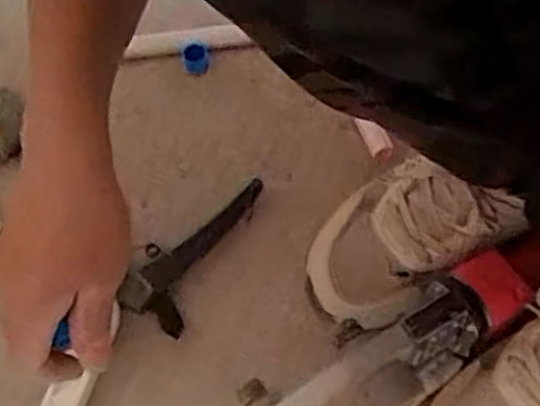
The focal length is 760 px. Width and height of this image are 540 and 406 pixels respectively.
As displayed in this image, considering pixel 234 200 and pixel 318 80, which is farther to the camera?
pixel 234 200

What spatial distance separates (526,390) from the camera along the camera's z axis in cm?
51.1

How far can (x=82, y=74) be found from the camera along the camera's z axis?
17.90 inches

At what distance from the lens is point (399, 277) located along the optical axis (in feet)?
1.845

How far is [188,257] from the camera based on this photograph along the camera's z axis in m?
0.639

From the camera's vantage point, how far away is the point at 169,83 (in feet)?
2.411

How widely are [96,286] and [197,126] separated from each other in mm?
301

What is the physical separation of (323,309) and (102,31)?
0.849ft

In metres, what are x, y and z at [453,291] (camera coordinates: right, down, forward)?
(0.130, 0.062, 0.530)

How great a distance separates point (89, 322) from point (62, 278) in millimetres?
35

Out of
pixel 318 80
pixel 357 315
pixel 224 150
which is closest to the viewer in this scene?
pixel 318 80

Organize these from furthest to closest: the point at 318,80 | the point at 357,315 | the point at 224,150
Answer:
the point at 224,150 → the point at 357,315 → the point at 318,80

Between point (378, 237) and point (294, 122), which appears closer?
point (378, 237)

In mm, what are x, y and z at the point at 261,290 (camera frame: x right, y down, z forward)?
(-7, 73, 635)

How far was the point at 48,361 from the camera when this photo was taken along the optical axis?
45.7cm

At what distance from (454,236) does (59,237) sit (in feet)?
0.913

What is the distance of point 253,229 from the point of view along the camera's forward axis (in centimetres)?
66.0

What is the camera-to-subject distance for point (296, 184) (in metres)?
0.680

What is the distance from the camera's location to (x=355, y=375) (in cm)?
49.1

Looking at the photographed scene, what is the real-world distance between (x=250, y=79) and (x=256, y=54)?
0.097ft

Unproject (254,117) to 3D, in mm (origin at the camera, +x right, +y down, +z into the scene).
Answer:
(-15, -81, 724)

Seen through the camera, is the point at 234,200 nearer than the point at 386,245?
No

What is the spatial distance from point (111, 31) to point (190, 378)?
0.892ft
